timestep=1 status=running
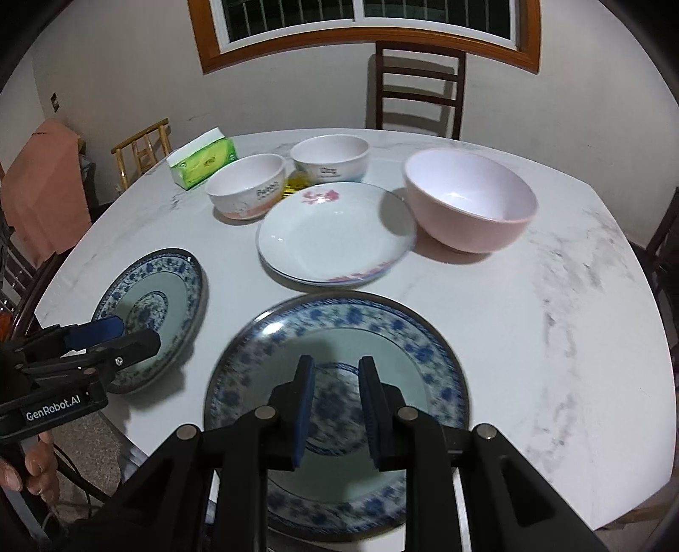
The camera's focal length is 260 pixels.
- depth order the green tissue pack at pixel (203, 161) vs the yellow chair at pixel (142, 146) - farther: yellow chair
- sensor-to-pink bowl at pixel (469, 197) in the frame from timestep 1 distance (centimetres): 28.9
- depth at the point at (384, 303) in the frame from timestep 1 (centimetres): 21.3
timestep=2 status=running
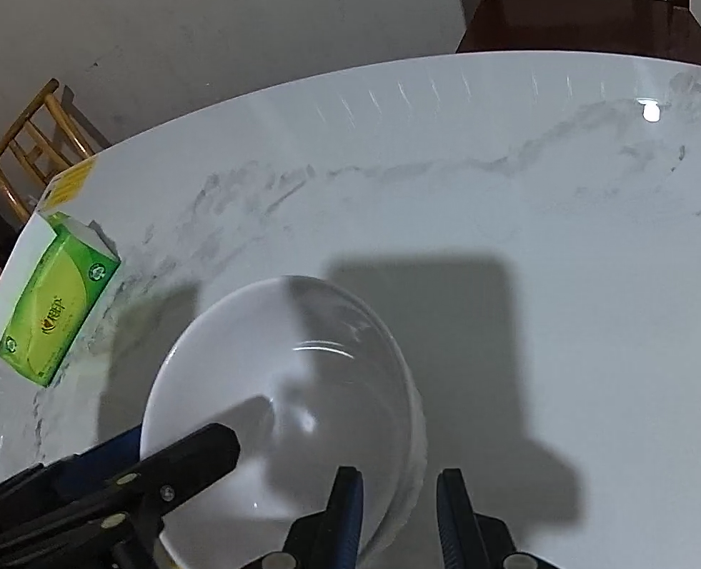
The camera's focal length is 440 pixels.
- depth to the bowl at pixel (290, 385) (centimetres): 17.8
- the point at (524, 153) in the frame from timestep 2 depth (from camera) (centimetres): 22.2
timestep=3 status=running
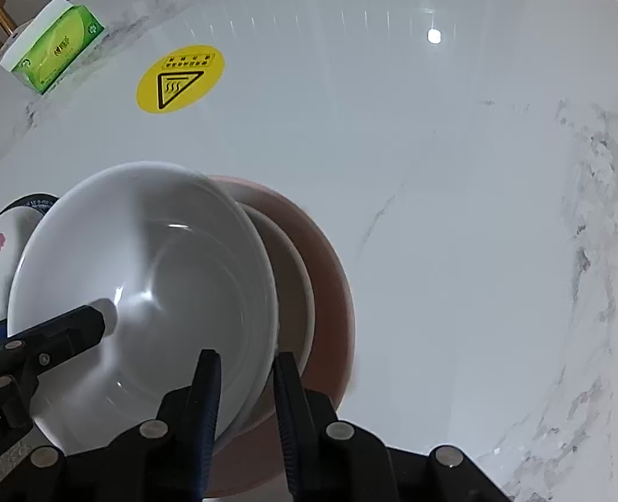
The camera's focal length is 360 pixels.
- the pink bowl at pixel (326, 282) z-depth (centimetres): 14.0
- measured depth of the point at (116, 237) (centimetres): 14.6
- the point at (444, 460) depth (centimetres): 6.8
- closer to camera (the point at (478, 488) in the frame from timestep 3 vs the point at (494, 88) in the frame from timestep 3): point at (478, 488) in the frame from timestep 3
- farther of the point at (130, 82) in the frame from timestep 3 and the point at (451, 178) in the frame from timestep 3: point at (130, 82) in the frame from timestep 3
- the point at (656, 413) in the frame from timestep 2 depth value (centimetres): 13.5
